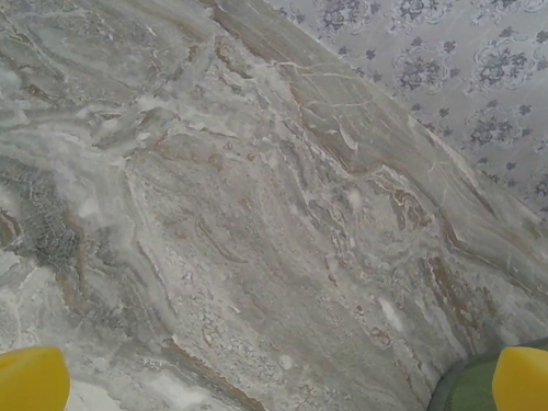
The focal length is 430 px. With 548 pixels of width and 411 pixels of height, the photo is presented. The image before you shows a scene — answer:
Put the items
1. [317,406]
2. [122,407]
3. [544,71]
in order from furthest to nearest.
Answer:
[544,71], [317,406], [122,407]

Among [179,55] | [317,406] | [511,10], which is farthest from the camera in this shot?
[511,10]

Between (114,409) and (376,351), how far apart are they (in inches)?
8.11

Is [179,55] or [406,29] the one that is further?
[406,29]

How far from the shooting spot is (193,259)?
314 mm

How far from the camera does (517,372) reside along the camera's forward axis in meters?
0.08

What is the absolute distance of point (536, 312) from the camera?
0.47 meters

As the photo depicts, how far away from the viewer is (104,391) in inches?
9.95

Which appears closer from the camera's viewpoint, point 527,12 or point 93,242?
point 93,242

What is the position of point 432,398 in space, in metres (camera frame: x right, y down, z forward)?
(0.132, 0.161, 0.355)

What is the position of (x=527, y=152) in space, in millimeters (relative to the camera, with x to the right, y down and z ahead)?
(312, -65, 525)

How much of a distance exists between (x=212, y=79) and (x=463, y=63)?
10.99 inches

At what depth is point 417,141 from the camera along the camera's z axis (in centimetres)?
50.1

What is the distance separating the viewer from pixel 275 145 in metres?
0.40

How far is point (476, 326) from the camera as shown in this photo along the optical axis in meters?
0.42

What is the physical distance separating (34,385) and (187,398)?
21.0 centimetres

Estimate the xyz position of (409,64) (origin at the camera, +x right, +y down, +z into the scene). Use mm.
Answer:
(157, -164, 497)

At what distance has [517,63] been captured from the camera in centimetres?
45.2

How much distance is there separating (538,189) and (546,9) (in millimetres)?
240

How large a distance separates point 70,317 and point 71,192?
0.09 metres

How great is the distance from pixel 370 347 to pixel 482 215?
0.803 ft

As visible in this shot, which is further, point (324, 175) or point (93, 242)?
point (324, 175)

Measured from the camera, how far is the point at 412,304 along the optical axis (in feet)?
1.29
